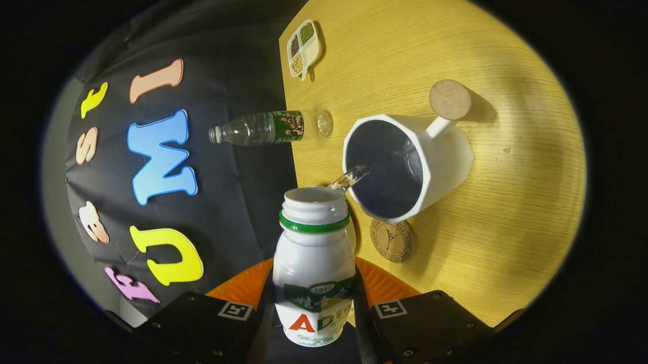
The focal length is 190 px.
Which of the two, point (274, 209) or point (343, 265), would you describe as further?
point (274, 209)

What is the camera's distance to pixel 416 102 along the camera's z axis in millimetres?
173

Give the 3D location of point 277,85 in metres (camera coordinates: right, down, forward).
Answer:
(-0.178, -0.436, 0.628)

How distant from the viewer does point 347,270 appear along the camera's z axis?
0.325 feet

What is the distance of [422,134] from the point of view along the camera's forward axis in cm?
8.7

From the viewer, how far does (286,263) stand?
0.10 metres

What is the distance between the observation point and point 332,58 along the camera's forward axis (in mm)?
274

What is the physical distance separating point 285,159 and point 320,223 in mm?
587

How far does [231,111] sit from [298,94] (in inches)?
11.52

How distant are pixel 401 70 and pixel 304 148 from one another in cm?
34.7

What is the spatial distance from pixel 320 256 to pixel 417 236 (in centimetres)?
16.3

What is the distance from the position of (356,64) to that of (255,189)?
0.53 meters

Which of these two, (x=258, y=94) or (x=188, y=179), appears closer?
(x=188, y=179)

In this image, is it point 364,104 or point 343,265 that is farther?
point 364,104

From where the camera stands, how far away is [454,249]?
0.503ft

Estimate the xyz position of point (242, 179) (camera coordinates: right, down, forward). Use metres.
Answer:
(-0.276, -0.010, 0.595)

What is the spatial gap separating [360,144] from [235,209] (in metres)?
0.58

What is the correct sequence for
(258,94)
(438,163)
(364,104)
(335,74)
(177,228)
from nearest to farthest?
(438,163) < (364,104) < (335,74) < (177,228) < (258,94)

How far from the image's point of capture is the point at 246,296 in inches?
3.00

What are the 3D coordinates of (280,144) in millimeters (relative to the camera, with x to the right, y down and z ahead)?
(-153, -155, 642)

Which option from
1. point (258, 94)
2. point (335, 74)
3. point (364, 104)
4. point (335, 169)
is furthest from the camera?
point (258, 94)

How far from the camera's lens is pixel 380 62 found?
0.19 m

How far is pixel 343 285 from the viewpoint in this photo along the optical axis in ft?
0.31
